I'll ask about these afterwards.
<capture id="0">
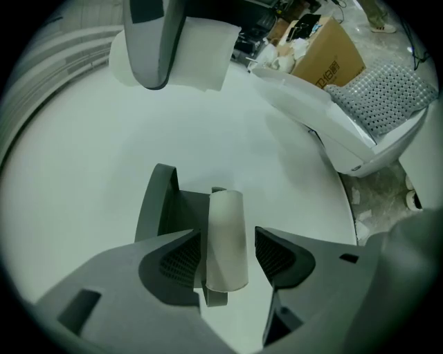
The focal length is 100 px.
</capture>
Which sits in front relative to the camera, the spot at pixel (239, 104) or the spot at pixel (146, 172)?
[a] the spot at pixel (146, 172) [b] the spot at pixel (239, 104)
a
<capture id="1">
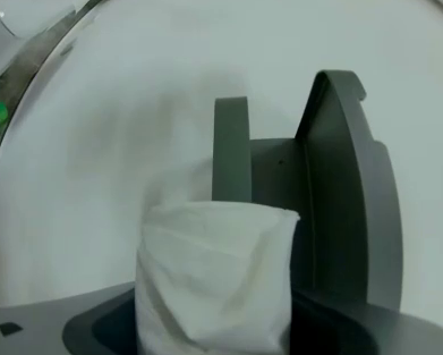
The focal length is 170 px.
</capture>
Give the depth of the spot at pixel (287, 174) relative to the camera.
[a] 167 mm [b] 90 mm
a
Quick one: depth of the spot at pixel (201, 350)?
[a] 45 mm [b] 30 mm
a
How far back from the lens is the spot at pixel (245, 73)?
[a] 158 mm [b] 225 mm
b
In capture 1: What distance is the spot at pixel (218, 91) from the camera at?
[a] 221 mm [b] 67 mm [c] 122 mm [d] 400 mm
a
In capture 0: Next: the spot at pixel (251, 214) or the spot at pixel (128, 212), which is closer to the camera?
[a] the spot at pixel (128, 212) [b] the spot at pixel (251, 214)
a
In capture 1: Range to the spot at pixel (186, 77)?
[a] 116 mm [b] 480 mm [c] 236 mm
c
